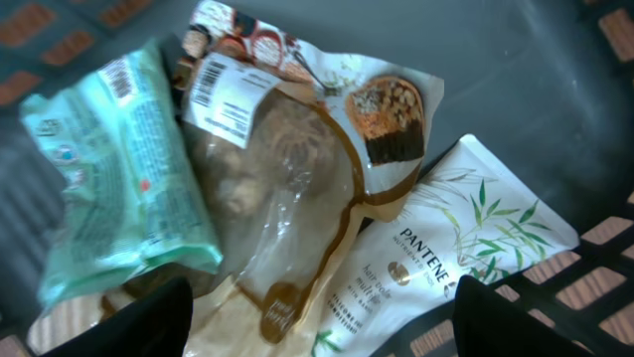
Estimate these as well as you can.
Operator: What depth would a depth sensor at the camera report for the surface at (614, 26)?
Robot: The estimated depth of the surface at (614, 26) from the camera is 15.6 cm.
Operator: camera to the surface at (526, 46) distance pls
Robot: In camera coordinates, the surface at (526, 46) has a depth of 18.0 cm.
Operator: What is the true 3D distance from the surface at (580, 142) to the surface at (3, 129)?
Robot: The actual distance between the surface at (580, 142) and the surface at (3, 129) is close to 32.7 cm.
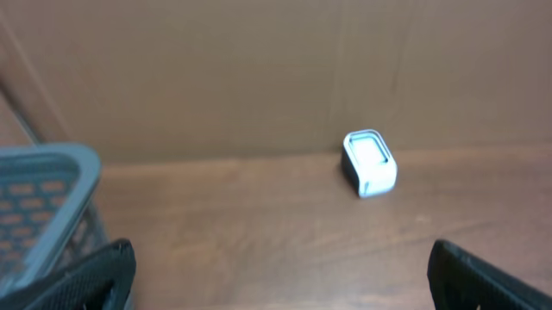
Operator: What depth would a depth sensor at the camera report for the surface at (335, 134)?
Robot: The estimated depth of the surface at (335, 134) from the camera is 72.2 cm.
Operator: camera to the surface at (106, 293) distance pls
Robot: In camera coordinates, the surface at (106, 293) has a depth of 8.1 cm.
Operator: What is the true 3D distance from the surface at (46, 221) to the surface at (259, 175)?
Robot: The actual distance between the surface at (46, 221) and the surface at (259, 175) is close to 41.4 cm.
